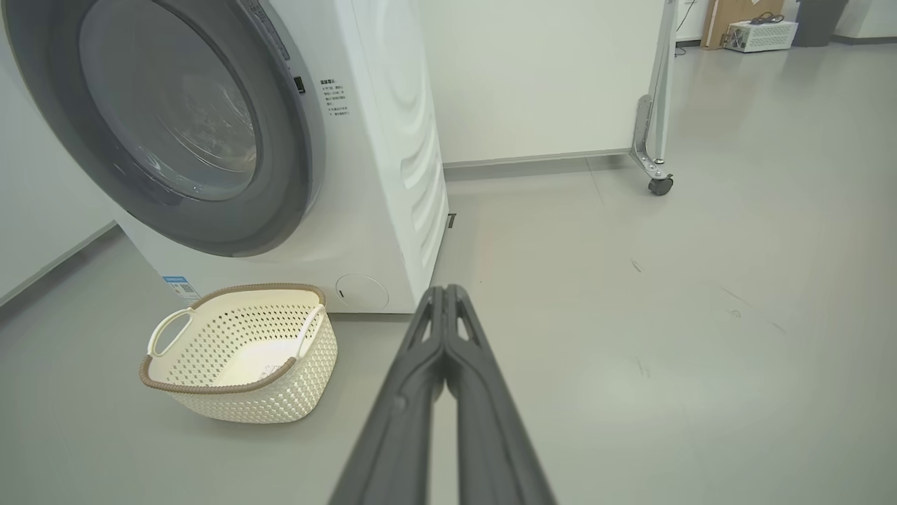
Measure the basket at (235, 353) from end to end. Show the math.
Real size ~ 30.7 cm
Opposite edges: (148, 353), (336, 353)
Size in the image = 336 - 148 = 188 px
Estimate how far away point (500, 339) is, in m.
0.662
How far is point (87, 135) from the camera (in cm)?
54.1
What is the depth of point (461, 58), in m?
0.982
